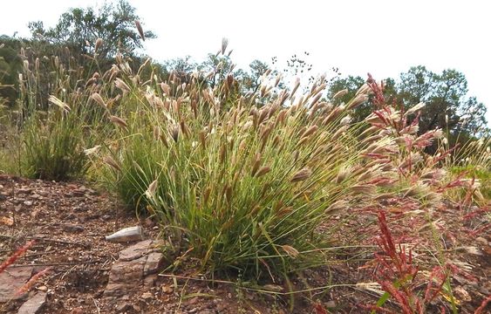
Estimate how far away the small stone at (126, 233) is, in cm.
264.1
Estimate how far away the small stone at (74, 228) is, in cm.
279.8
